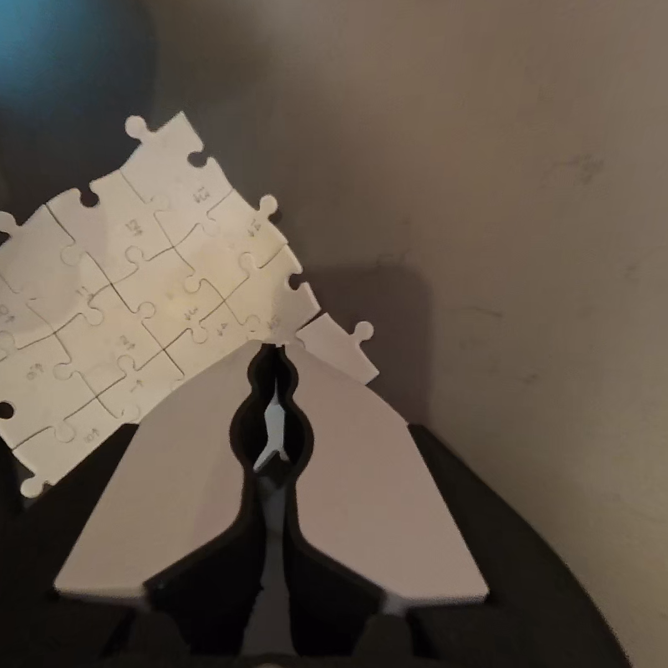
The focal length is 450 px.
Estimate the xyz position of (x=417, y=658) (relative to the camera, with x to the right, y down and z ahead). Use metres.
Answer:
(0.010, 0.040, 0.052)

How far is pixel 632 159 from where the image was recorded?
0.123 m

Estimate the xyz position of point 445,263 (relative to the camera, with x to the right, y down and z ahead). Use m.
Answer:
(0.030, -0.018, 0.136)

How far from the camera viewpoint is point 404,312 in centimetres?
13.8

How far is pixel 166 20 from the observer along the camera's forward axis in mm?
193

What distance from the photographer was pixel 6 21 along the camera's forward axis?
24.2 centimetres

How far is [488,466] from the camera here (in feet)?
0.404

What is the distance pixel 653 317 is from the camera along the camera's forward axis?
11.6 cm

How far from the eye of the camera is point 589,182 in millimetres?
126

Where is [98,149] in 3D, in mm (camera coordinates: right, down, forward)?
(-107, -81, 200)

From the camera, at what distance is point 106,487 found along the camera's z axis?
0.071 meters

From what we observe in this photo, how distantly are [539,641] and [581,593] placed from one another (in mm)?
11

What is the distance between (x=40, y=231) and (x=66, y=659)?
118mm

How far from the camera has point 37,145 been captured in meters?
0.219
